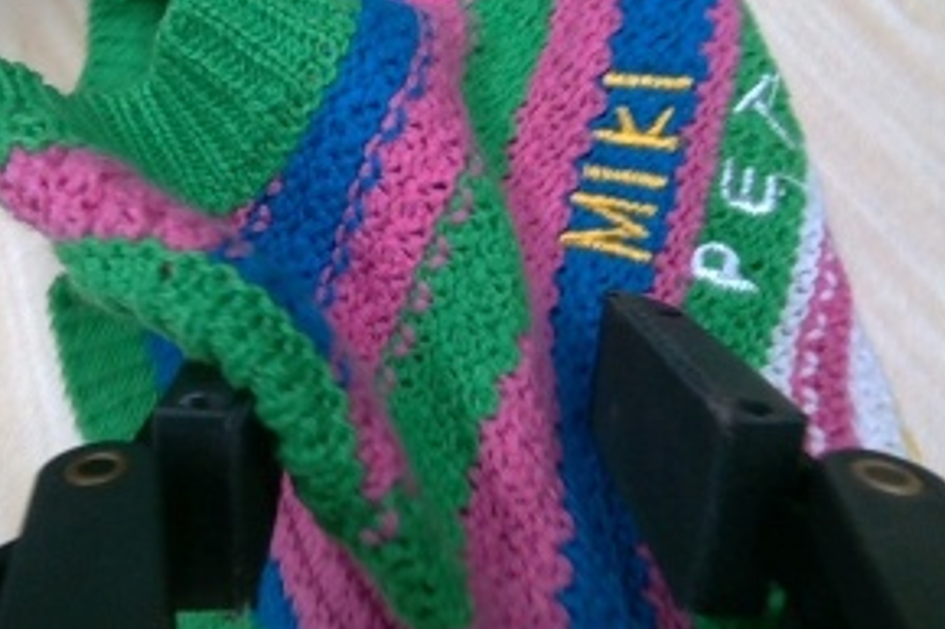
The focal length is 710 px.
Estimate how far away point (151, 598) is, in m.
0.050
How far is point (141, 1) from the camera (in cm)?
13.7
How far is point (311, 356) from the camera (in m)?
0.084
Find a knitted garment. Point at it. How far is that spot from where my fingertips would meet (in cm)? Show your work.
Where the fingertips would meet: pixel (429, 331), depth ≈ 11.2 cm
Knitted garment: pixel (418, 125), depth ≈ 9.9 cm
Ahead = object depth - fingertip depth = 9.9 - 11.2 = -1.3 cm
Right of the fingertips ≈ -0.3 cm
Down from the fingertips ≈ -2.9 cm
Total distance = sqrt(ahead^2 + right^2 + down^2) = sqrt((-1.3)^2 + (-0.3)^2 + (-2.9)^2) = 3.2 cm
